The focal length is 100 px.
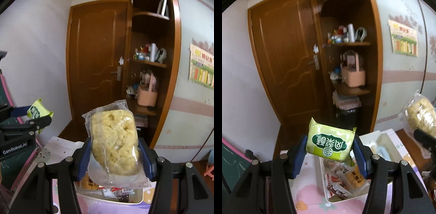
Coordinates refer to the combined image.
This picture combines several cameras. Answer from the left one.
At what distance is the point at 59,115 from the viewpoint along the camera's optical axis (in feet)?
4.576

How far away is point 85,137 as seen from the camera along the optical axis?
4.879ft

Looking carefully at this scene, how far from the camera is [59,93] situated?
1.319 meters

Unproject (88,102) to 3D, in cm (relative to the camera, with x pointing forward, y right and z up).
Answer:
(157.2, -29.2, 7.2)

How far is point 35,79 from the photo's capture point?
2.781 ft

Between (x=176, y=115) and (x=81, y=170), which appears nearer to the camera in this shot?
(x=81, y=170)

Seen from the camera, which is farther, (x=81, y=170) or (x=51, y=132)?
(x=51, y=132)

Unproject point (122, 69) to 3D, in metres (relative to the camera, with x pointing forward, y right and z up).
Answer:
(1.233, 0.199, 0.493)

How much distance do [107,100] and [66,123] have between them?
81.3cm

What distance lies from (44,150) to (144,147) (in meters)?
0.599

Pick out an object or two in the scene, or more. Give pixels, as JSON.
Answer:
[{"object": "white bin", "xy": [137, 200]}]

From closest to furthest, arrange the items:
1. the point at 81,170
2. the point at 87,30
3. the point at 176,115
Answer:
the point at 81,170
the point at 176,115
the point at 87,30

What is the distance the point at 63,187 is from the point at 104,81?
138.8cm

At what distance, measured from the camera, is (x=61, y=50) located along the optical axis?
1157 millimetres

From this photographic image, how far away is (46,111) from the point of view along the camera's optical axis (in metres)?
0.150

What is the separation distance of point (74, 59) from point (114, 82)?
2.263ft

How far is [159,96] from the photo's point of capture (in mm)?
776

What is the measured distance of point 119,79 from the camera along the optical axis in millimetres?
1306
